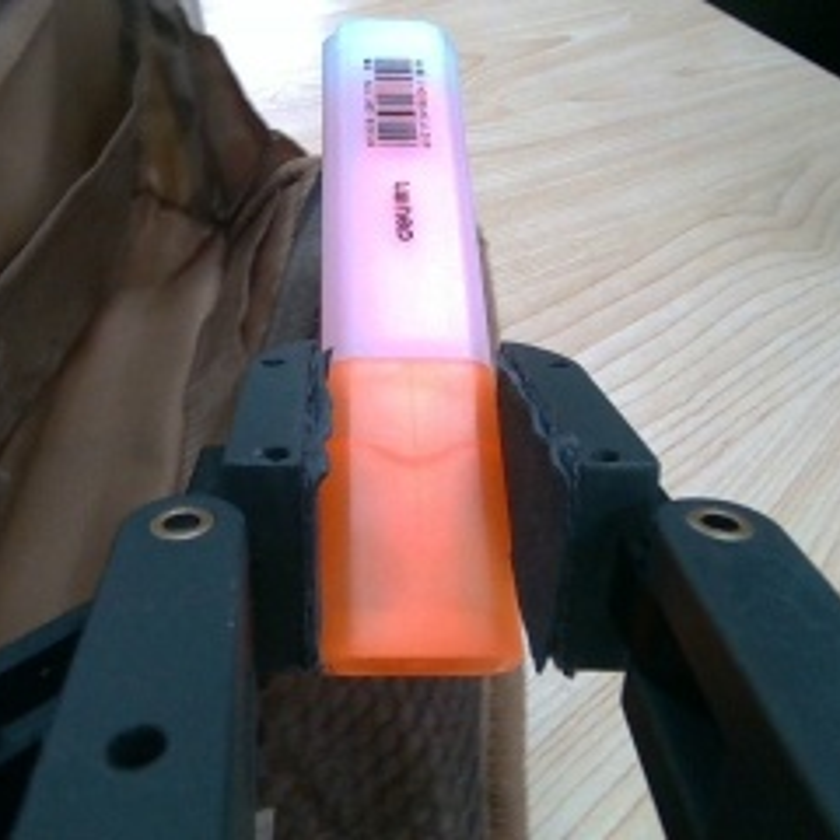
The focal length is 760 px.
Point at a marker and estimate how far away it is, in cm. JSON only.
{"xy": [418, 614], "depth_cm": 8.0}
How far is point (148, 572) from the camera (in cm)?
6.6
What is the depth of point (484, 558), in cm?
8.3
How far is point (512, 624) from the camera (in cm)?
8.1
